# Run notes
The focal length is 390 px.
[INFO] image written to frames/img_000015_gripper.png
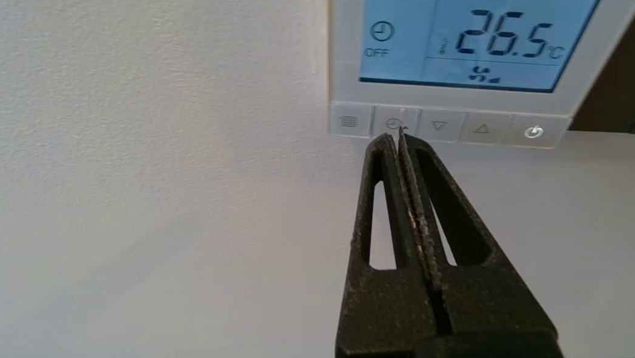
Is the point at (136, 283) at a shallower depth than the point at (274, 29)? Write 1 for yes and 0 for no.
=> 0
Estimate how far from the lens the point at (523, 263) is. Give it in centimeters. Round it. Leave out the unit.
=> 22
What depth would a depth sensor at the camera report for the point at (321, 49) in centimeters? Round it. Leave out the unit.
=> 14
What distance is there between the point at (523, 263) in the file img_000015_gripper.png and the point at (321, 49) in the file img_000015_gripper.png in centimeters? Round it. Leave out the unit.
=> 17
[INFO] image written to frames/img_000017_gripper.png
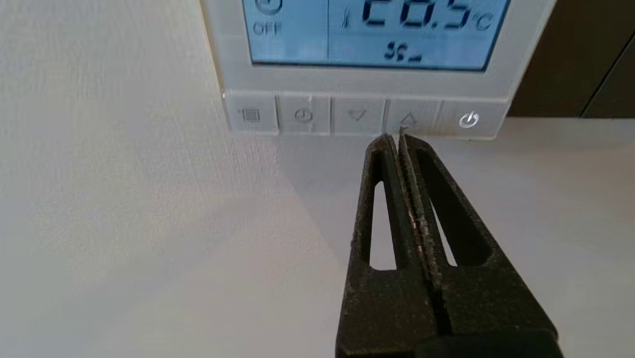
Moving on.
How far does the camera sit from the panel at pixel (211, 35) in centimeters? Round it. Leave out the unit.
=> 10
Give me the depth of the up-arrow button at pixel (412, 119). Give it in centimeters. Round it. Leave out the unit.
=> 11
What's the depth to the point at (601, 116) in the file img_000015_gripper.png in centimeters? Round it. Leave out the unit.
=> 14
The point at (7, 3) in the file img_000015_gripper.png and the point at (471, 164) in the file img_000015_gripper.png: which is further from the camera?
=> point at (471, 164) in the file img_000015_gripper.png
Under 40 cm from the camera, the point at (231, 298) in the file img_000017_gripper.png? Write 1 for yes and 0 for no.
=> 1
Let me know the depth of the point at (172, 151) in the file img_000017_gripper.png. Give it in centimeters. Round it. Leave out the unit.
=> 16
